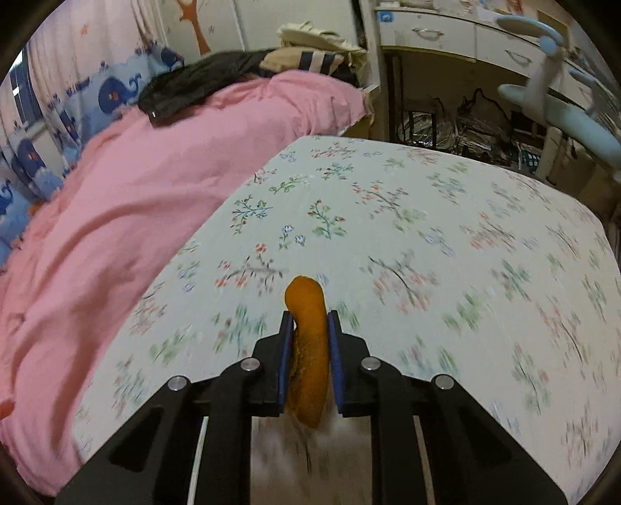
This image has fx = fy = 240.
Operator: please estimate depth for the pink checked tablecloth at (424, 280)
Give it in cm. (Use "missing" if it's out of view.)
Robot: missing
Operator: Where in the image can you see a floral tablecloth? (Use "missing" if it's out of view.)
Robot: (427, 233)
